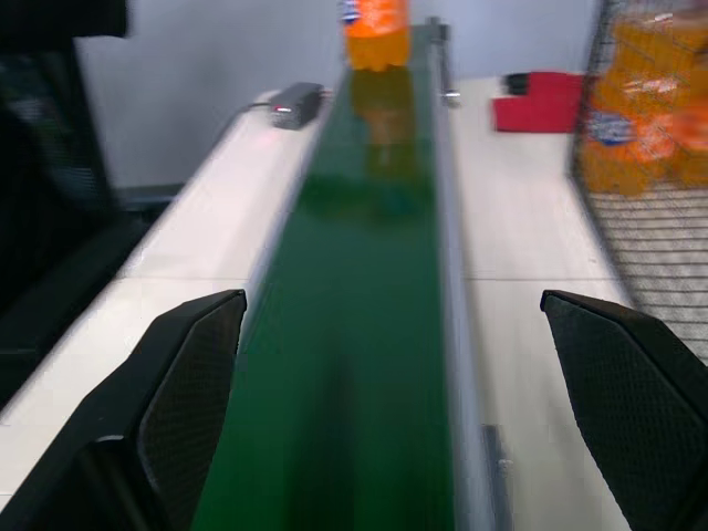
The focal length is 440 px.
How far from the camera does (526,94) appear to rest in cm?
48.8

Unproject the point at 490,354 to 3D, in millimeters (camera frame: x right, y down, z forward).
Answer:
(75, 48, 240)

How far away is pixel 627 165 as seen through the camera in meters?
0.323

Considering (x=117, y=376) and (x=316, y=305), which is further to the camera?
(x=316, y=305)

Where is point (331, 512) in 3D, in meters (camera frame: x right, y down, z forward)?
(-0.006, 0.068, 0.119)

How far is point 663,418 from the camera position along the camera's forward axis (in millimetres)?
63

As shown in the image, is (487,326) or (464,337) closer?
(464,337)

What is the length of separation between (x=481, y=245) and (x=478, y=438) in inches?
8.00

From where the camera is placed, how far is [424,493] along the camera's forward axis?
0.122 metres

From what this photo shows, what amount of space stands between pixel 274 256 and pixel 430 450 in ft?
0.393

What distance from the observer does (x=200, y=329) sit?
0.076m

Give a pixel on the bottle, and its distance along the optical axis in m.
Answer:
[374, 28], 0.419 m

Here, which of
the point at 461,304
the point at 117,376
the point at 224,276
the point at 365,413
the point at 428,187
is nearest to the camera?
the point at 117,376

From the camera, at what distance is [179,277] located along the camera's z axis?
1.090 feet

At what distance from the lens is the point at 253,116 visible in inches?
22.95

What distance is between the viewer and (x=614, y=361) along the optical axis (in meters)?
0.075

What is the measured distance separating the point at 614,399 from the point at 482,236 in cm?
26.0

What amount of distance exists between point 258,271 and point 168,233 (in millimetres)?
214
